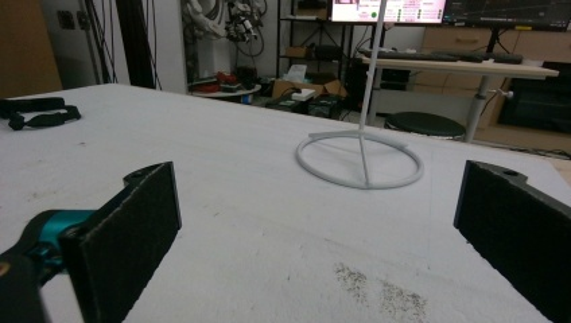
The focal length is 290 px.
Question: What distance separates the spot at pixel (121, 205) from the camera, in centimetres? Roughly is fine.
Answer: It's 6 centimetres away.

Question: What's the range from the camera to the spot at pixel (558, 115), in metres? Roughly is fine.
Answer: 2.04 metres, roughly.

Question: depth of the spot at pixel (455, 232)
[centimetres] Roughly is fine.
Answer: Approximately 21 centimetres.

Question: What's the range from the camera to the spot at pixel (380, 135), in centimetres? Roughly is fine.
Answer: Estimated at 40 centimetres.

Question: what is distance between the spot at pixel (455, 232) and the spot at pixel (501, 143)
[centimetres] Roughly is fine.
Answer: 251 centimetres

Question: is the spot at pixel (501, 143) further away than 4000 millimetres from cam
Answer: no

